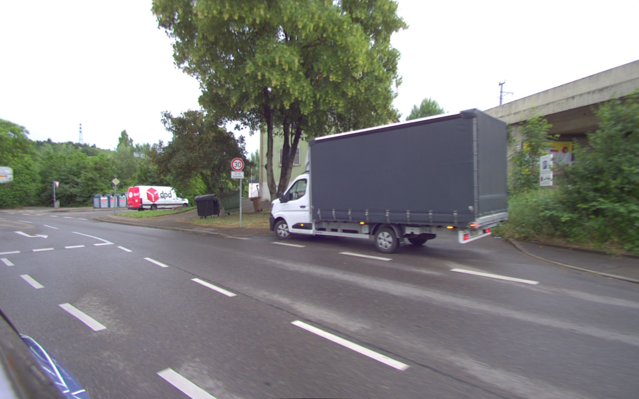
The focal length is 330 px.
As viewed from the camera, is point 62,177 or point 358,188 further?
point 62,177

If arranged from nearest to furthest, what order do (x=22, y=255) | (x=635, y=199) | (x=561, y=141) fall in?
(x=635, y=199)
(x=22, y=255)
(x=561, y=141)

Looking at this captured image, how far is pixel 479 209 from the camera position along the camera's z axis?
22.8 feet

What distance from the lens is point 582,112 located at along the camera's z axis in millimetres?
23212

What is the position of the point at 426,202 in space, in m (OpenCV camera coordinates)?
(2.61, 0.11, 7.72)

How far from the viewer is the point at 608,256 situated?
24.4 ft

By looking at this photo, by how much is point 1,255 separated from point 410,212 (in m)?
11.1

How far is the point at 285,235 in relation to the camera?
11.5 meters

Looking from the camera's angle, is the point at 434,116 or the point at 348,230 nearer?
the point at 434,116

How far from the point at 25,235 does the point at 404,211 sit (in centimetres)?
1727

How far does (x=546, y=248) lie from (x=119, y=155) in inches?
2382

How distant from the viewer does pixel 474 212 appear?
699 cm

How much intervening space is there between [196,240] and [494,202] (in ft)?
31.5

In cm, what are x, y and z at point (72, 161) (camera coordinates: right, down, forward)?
(-4027, -593, 5512)

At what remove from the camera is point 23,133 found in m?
41.4

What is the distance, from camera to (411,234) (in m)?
8.90

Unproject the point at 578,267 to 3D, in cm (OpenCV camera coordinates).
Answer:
(530, 136, 665)

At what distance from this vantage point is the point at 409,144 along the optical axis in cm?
800

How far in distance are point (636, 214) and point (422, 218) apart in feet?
17.0

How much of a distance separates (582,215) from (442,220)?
4.23 m

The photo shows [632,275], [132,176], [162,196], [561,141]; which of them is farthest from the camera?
[132,176]

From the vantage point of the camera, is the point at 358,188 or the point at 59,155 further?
the point at 59,155

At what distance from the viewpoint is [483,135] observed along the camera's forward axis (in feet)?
23.1
